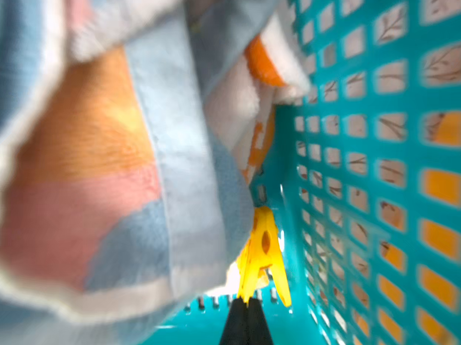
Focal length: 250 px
Guess how far the yellow clothespin @ x=260, y=257 is from the lens. Tell me briefly.
Answer:
Estimated at 4.9 inches.
